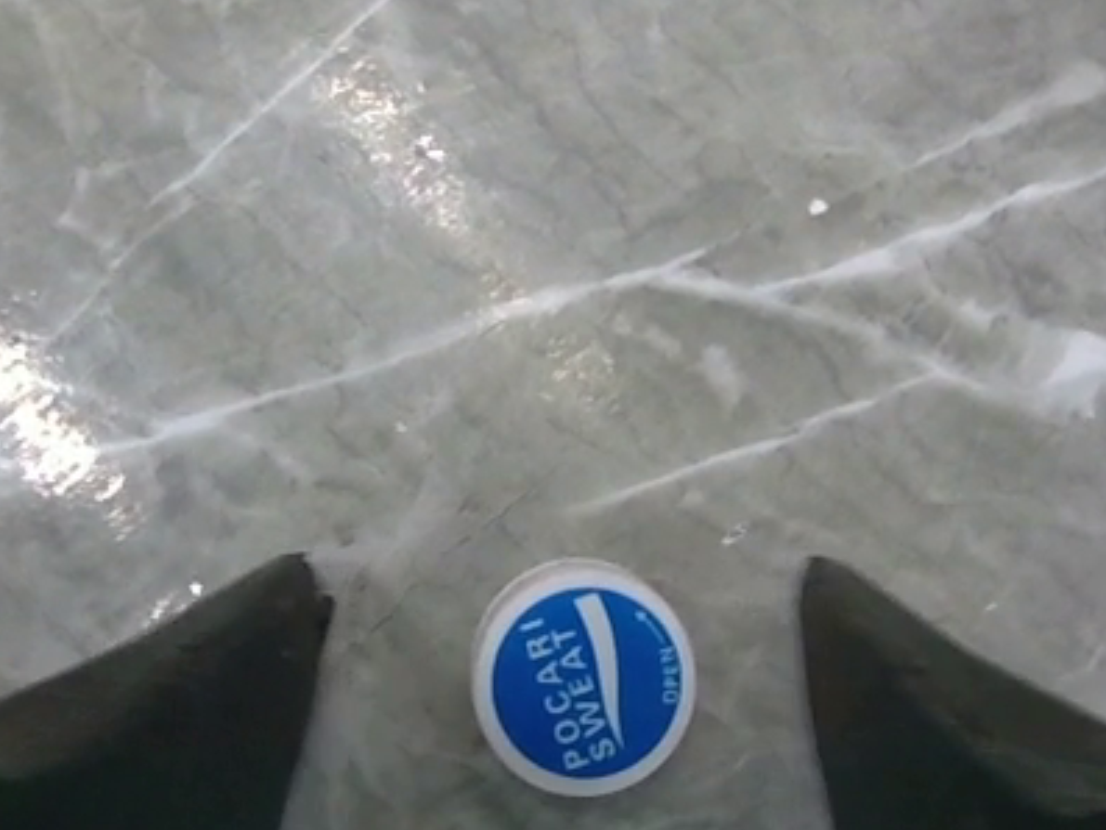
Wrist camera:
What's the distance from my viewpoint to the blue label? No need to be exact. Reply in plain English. Roughly 14cm from the viewpoint.
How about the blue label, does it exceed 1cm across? Yes.
